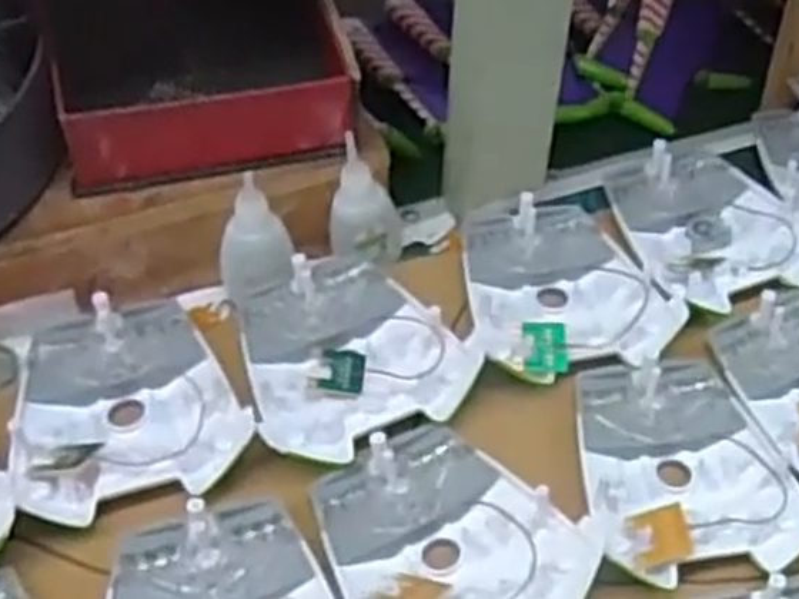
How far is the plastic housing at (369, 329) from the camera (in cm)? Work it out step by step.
Endpoints: (243, 355), (484, 355)
Physical size ≈ 11.2 cm
Size in the image = 484 - 243 = 241 px
Focal length ≈ 1110 px
Distance from the camera = focal length · physical size / size in the image = 1110 · 11.2 / 241 = 51.6 cm
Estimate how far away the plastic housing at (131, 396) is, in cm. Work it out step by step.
Endpoints: (9, 422), (255, 422)
Physical size ≈ 11.0 cm
Size in the image = 255 - 9 = 246 px
Distance from the camera = focal length · physical size / size in the image = 1110 · 11.0 / 246 = 49.6 cm
